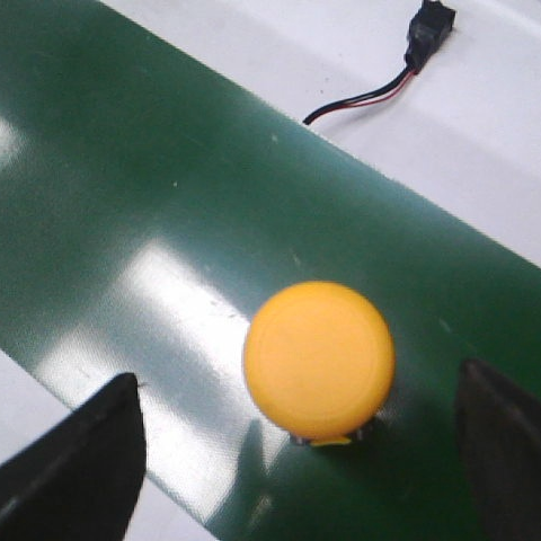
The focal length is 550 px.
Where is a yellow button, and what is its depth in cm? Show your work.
Pixel: (317, 349)
Edges: (318, 282), (318, 440)
Size in the image = 440 - 282 = 158 px
True size ≈ 3.6 cm
Distance = focal length * true size / size in the image = 550 * 3.6 / 158 = 12.5 cm
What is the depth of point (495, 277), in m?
0.210
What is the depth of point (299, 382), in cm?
12.5
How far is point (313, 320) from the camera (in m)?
0.130
